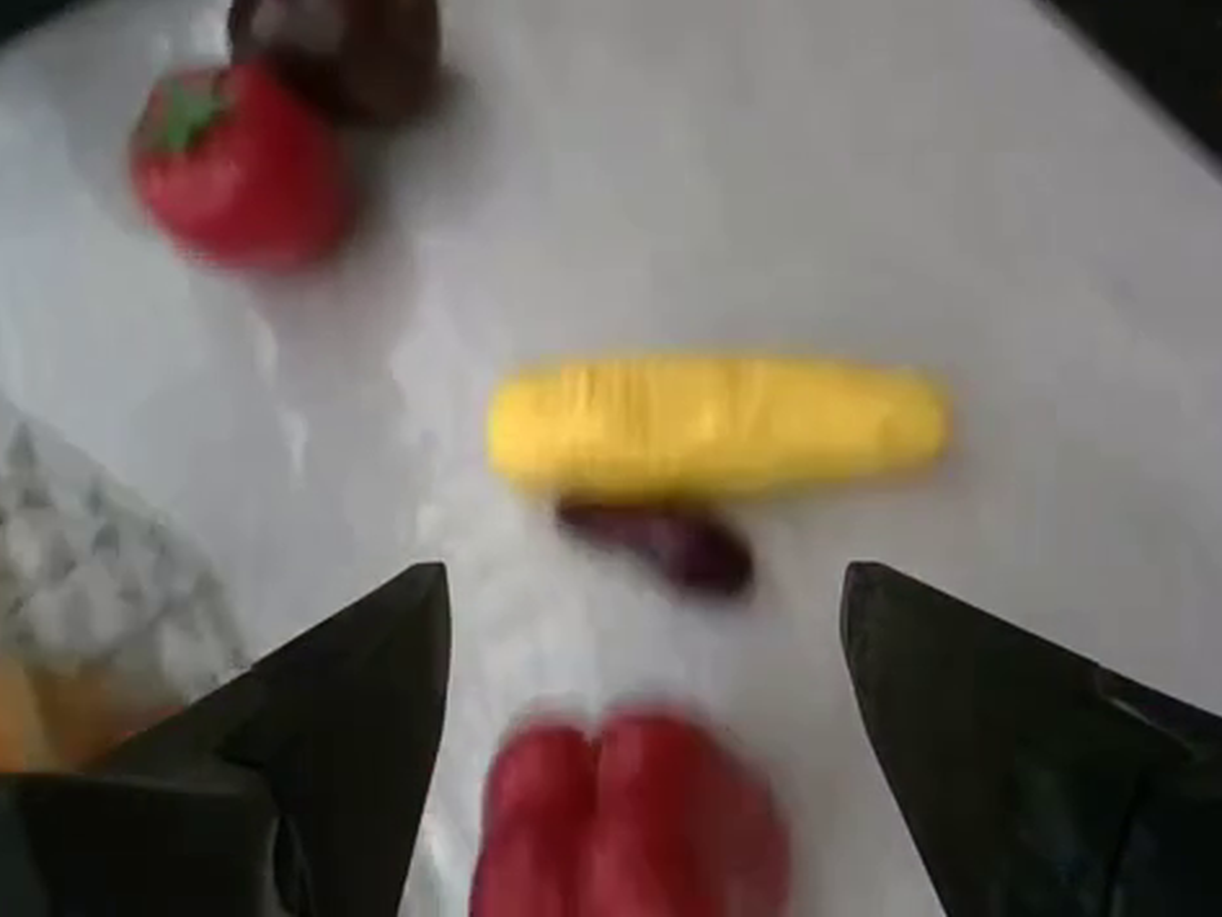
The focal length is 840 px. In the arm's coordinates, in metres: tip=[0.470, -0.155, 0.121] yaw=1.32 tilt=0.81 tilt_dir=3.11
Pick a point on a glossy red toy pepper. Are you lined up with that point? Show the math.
Glossy red toy pepper: pixel (626, 820)
Where the gripper would land if lowered straight down: (716, 724)
Offset right in the picture ~ -0.011 m
Offset up in the picture ~ -0.025 m
Picture right, in the arm's axes = (cos(yaw), sin(yaw)) = (cos(1.32), sin(1.32)) = (0.248, 0.969)
Picture up, in the arm's axes = (-sin(yaw), cos(yaw)) = (-0.969, 0.248)
Move = offset right * picture right + offset up * picture up = -0.011 * (0.248, 0.969) + (-0.025) * (-0.969, 0.248) = (0.021, -0.017) m
New position = tip + move = (0.470, -0.155) + (0.021, -0.017) = (0.491, -0.172) m
Distance to move = sqrt(0.021**2 + (-0.017)**2) = 0.027 m
Lined up (within 0.02 m)? 0.027 >= 0.02, so no
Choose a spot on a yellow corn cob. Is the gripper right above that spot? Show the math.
Yellow corn cob: pixel (716, 424)
Where the gripper would land if lowered straight down: (716, 724)
Offset right in the picture ~ 0.009 m
Offset up in the picture ~ 0.066 m
Picture right, in the arm's axes = (cos(yaw), sin(yaw)) = (cos(1.32), sin(1.32)) = (0.248, 0.969)
Picture up, in the arm's axes = (-sin(yaw), cos(yaw)) = (-0.969, 0.248)
Move = offset right * picture right + offset up * picture up = 0.009 * (0.248, 0.969) + 0.066 * (-0.969, 0.248) = (-0.062, 0.025) m
New position = tip + move = (0.470, -0.155) + (-0.062, 0.025) = (0.408, -0.130) m
Distance to move = sqrt((-0.062)**2 + 0.025**2) = 0.067 m
Lined up (within 0.02 m)? 0.067 >= 0.02, so no
